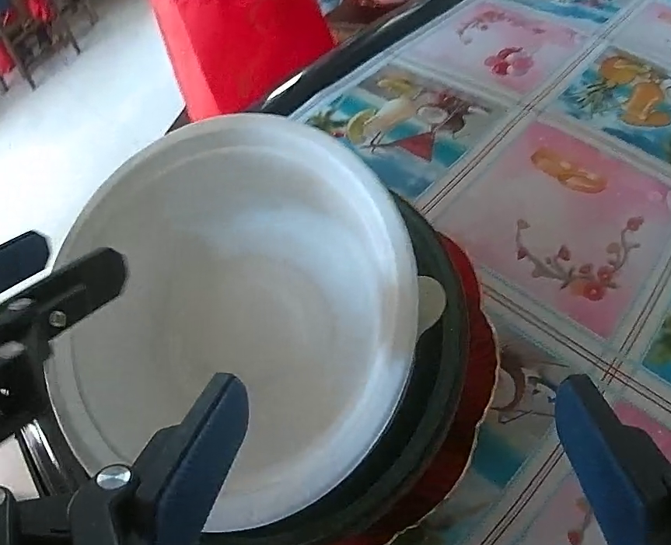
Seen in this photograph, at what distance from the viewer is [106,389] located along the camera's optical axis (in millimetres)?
176

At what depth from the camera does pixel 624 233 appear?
0.810ft

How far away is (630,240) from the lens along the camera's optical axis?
0.797ft

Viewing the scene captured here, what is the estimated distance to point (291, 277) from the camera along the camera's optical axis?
0.204 meters

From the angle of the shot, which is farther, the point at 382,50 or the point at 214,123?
the point at 382,50

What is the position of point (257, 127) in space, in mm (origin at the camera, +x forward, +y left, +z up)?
(180, 31, 56)

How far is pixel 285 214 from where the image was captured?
0.196m

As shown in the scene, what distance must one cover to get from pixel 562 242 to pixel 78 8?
152.33 inches

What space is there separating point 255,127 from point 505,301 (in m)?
0.155

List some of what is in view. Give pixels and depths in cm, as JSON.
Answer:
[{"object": "white bowl", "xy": [251, 316], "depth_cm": 20.6}]

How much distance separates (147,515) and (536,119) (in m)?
0.337

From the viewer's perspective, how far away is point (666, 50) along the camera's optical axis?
1.097 feet

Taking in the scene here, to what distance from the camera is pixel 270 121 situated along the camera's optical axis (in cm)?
18.0

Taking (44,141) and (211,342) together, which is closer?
(211,342)

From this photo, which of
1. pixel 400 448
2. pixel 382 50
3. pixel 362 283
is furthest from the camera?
pixel 382 50

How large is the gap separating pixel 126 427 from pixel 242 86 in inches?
23.48

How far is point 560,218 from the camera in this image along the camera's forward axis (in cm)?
26.3

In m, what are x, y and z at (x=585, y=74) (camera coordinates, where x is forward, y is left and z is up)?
(0.333, -0.203, 0.165)
